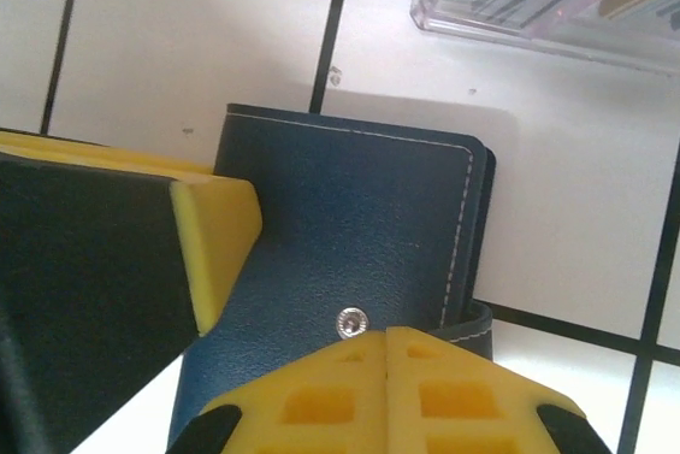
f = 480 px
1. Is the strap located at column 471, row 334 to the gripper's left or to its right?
Right
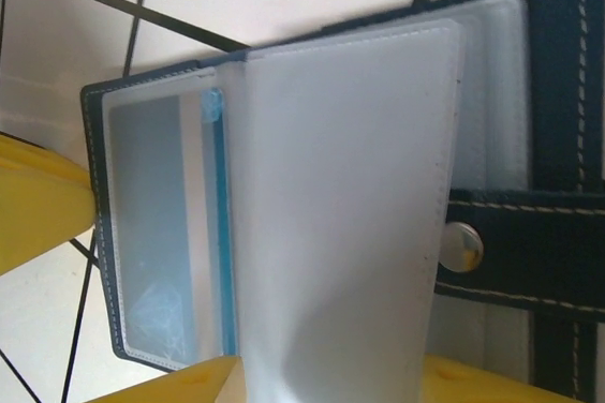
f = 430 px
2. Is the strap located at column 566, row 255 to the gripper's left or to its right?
Right
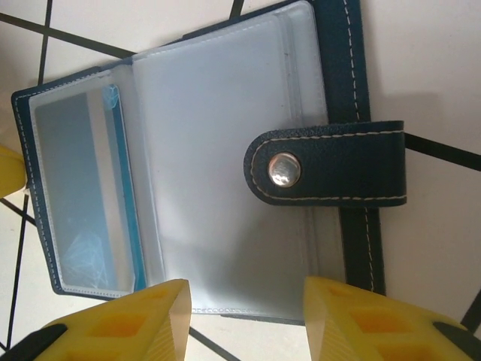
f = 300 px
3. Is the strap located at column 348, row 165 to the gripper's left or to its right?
Right
